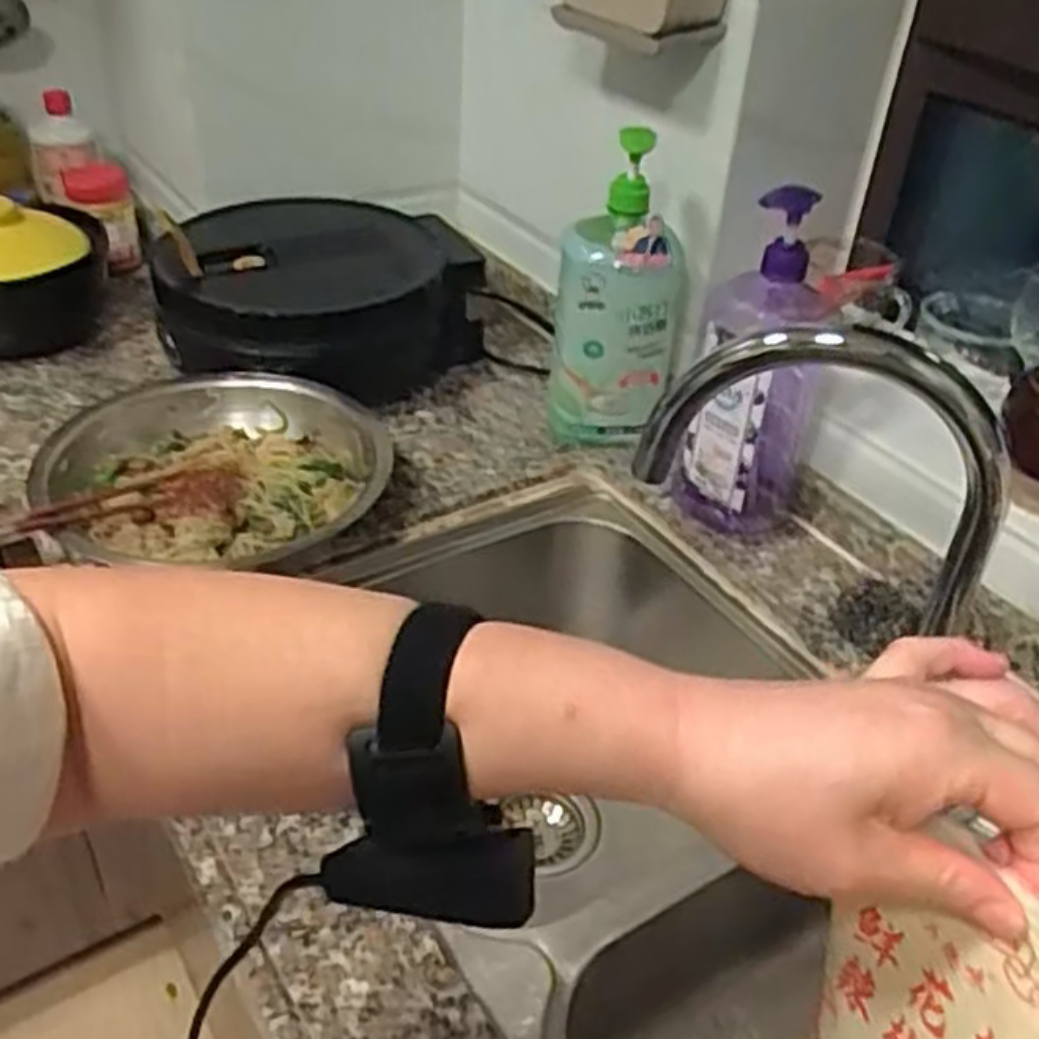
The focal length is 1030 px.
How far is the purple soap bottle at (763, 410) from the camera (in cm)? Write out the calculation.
Edges: (796, 185), (728, 533)
Physical size ≈ 29.6 cm
Size in pixels = √((796 - 728)² + (533 - 185)²) = 355 px
Distance from the camera = focal length × physical size / size in pixels = 1030 × 29.6 / 355 = 85.9 cm
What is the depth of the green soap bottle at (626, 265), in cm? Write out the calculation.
Edges: (634, 125), (608, 443)
Physical size ≈ 29.5 cm
Size in pixels = √((634 - 608)² + (443 - 125)²) = 319 px
Distance from the camera = focal length × physical size / size in pixels = 1030 × 29.5 / 319 = 95.3 cm
